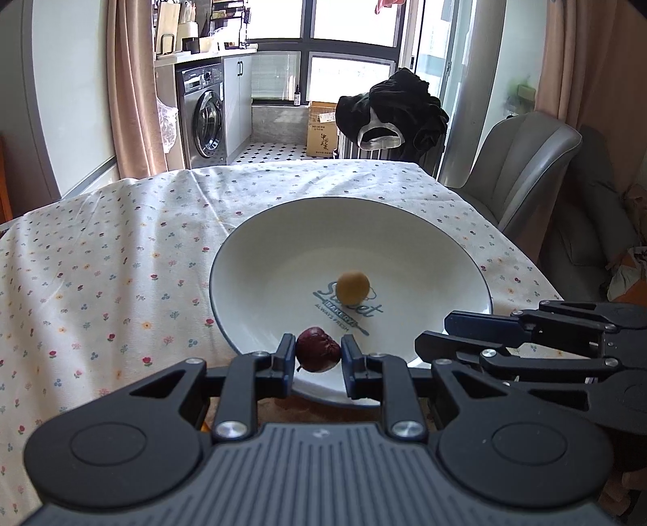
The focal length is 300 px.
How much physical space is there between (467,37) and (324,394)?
1409mm

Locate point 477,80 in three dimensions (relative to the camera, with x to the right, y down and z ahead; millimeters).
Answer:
(628, -753, 896)

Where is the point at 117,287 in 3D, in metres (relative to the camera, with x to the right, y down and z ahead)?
(-0.185, 0.016, 0.230)

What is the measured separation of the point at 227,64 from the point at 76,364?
2.178 meters

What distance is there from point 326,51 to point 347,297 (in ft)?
8.830

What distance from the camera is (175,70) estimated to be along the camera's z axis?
111.5 cm

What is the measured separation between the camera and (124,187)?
1.183ft

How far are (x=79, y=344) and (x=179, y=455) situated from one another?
213mm

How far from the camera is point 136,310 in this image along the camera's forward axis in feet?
0.678

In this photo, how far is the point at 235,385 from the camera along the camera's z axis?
80 mm

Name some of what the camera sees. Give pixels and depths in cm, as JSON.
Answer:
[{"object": "dark red wrinkled fruit", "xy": [318, 349], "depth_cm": 13.4}, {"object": "white floral-print tablecloth", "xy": [101, 259], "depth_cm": 25.4}]

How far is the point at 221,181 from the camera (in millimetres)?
389

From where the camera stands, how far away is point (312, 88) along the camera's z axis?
239.2cm

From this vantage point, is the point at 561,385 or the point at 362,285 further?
the point at 362,285

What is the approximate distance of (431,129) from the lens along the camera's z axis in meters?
0.996

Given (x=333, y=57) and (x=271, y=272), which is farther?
(x=333, y=57)

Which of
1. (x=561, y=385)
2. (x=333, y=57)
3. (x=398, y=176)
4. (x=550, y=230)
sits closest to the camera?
(x=561, y=385)

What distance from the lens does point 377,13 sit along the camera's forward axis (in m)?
1.656
